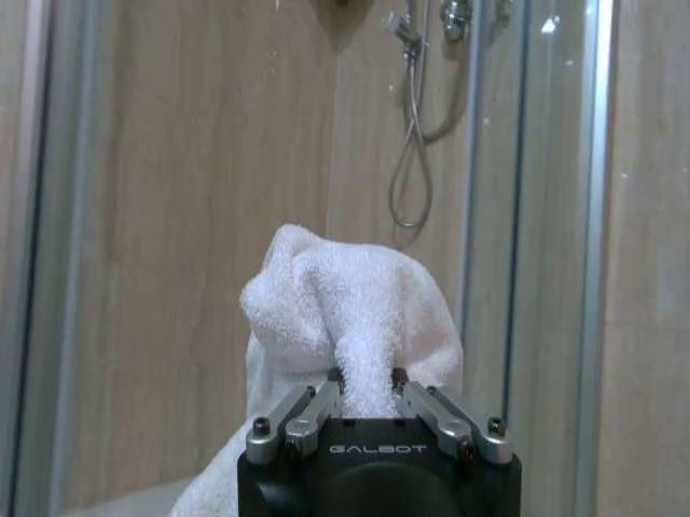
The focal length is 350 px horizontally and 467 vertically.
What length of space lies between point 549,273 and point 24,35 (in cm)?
118.0

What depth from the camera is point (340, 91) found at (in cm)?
123.8

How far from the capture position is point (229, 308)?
99.8 centimetres

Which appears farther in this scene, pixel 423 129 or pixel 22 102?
pixel 423 129

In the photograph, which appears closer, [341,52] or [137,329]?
[137,329]

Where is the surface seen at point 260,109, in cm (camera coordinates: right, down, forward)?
(-25.8, -34.6, 105.3)

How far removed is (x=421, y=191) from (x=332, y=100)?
1.358ft

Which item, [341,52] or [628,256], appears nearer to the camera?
[628,256]

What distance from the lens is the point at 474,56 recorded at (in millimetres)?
959

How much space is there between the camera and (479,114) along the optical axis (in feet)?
3.083

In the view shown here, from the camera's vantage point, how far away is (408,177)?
1.081m

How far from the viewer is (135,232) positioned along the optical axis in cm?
84.7

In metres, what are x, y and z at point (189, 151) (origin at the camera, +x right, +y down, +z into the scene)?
(-0.414, -0.220, 0.923)

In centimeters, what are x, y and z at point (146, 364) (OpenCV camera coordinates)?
(-49.4, 18.9, 86.2)

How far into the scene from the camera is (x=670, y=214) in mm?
647

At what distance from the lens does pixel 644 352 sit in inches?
25.71

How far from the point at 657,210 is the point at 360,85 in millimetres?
903

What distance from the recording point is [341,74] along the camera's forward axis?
124.1 centimetres

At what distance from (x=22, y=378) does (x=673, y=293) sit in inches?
50.16

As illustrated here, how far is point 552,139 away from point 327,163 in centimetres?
67.8

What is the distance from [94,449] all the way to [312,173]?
2.639 ft
